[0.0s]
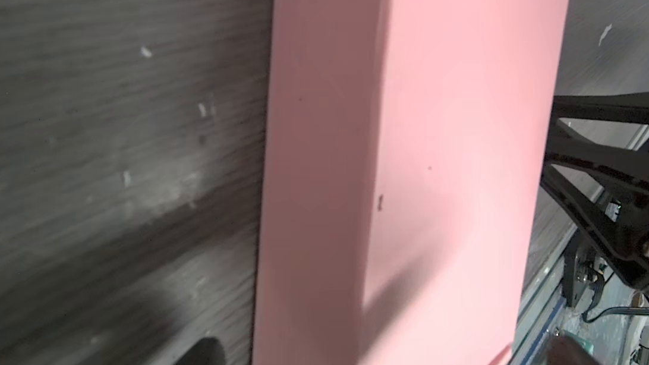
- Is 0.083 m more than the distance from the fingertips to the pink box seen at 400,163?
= yes
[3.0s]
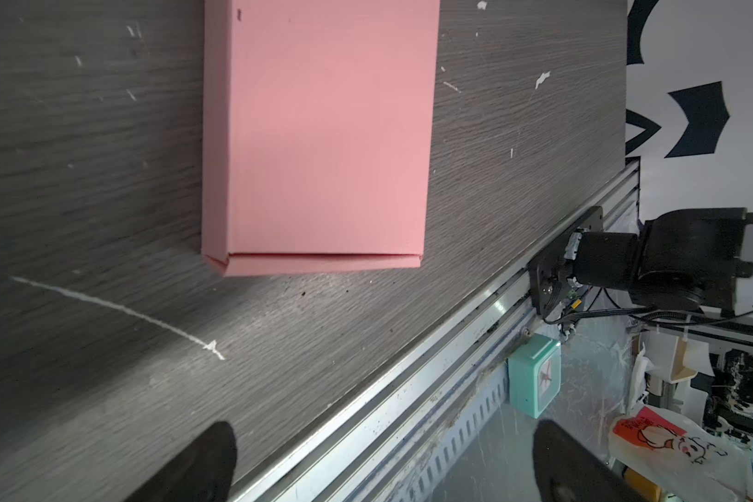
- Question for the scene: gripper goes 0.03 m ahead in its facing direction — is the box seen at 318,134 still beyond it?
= yes
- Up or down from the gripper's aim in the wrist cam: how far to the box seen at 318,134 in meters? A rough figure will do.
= up by 0.08
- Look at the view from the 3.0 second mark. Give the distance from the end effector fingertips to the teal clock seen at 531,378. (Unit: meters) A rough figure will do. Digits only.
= 0.26
